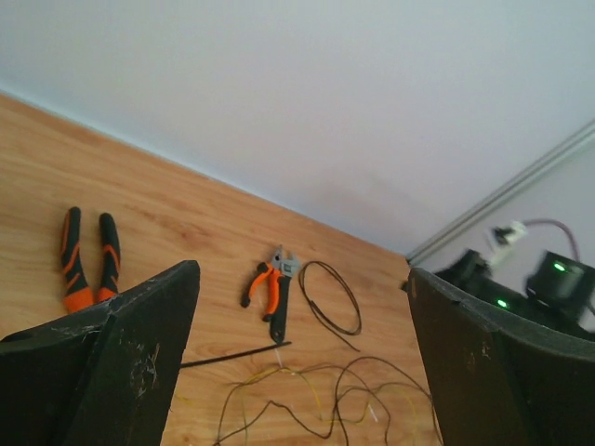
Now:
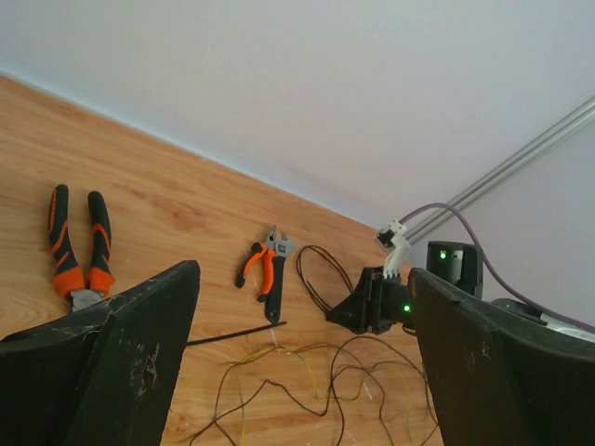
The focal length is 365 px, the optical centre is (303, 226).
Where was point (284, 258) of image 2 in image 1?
[289, 278]
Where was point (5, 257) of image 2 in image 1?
[19, 278]
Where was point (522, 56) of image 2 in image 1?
[524, 79]
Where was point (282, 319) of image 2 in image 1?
[286, 339]
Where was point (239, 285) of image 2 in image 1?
[244, 305]
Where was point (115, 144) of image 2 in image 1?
[127, 166]
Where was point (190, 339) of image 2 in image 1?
[195, 359]
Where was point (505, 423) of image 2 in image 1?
on the gripper
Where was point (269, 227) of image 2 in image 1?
[275, 246]
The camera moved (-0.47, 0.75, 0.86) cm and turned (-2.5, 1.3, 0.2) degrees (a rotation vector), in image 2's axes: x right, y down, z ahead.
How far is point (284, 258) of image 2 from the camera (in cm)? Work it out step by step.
Same point in image 1: (289, 278)
Lens distortion: small
Corrected for the turn = (289, 278) rotated by (2.5, -1.3, -0.2) degrees = (281, 262)
Disparity in y = 262 - 258 = 4 px, too small to triangulate
Depth ≈ 61.4 cm
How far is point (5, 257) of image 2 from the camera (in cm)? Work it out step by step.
Same point in image 1: (19, 278)
Lens distortion: small
Corrected for the turn = (19, 278) rotated by (2.5, -1.3, -0.2) degrees = (7, 264)
Disparity in y = 264 - 257 = 7 px, too small to triangulate
Depth ≈ 33.7 cm
